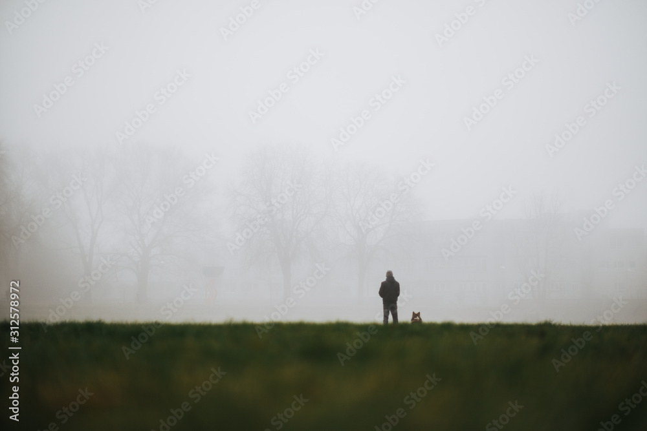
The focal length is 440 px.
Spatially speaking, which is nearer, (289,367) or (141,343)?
(289,367)

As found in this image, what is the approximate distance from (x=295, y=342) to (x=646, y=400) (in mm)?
3997

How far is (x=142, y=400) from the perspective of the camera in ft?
11.7

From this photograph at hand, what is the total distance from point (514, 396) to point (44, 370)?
4333mm

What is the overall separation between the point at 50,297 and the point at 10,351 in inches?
1764

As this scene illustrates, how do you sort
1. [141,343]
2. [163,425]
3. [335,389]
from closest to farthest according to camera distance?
[163,425] → [335,389] → [141,343]

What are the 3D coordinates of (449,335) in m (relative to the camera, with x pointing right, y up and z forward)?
(2.06, -1.96, 7.23)

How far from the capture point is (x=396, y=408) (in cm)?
344

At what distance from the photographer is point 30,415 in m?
3.31

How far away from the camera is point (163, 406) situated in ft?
11.4

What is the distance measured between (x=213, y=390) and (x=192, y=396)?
175 mm

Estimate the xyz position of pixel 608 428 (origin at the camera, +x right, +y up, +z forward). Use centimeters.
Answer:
(213, -159, 331)

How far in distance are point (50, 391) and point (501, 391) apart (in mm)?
3798

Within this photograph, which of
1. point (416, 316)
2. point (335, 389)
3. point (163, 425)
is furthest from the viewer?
point (416, 316)

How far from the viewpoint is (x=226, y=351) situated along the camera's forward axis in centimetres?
529

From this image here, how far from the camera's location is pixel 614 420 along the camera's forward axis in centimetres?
343

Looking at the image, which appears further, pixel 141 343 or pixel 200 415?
pixel 141 343

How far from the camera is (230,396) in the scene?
3529 millimetres

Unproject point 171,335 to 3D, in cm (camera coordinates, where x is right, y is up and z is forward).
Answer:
(-241, -191, 706)

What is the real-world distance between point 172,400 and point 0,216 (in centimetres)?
3779

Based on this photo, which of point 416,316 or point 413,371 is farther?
point 416,316

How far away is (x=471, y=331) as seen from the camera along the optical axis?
8281 mm

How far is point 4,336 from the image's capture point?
6.43 metres
